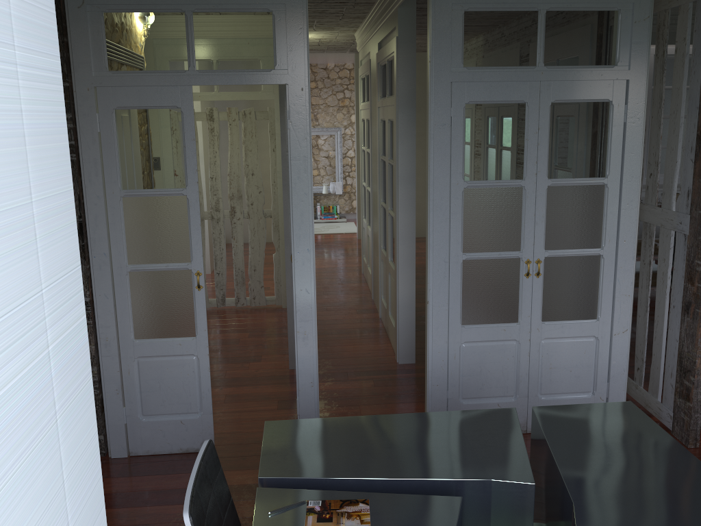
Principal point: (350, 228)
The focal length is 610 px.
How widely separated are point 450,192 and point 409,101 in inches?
50.8

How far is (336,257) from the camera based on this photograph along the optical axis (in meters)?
8.76

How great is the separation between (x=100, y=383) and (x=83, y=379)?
3396 millimetres

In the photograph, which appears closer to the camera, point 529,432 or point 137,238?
point 137,238

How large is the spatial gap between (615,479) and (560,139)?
196 cm

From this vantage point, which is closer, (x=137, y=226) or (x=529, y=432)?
(x=137, y=226)

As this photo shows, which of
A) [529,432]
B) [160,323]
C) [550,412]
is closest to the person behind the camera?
[550,412]

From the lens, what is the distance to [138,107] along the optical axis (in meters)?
3.32

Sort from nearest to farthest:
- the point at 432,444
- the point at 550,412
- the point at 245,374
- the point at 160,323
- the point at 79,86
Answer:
the point at 432,444, the point at 550,412, the point at 79,86, the point at 160,323, the point at 245,374

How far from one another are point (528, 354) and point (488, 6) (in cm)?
207

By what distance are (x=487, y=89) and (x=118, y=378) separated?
2714 millimetres

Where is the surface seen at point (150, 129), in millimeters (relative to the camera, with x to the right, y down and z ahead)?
(-1102, -552, 3348)

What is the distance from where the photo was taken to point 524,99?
137 inches

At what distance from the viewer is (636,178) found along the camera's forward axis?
3.59 meters

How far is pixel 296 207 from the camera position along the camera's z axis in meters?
3.46

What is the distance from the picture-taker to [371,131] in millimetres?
6410

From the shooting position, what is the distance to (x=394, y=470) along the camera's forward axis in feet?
7.64

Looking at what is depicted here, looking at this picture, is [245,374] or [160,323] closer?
[160,323]

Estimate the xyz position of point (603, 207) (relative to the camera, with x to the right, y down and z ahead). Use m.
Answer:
(1.52, -0.13, 3.64)

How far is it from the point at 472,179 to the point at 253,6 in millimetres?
1560

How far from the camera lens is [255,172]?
6252 millimetres

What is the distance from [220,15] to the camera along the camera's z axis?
3.27m

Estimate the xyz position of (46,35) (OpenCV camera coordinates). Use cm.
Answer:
(-26, -16, 51)
